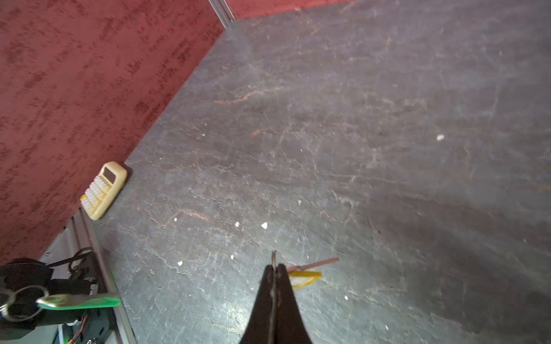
Pick the nearer of the spot at (343, 231) and the spot at (210, 184).

The spot at (343, 231)

Please tell me whether the spot at (465, 120) or the spot at (413, 65) is farther from the camera.

The spot at (413, 65)

Please report the distance between the lens and the spot at (125, 115).

Approximately 57.7 cm

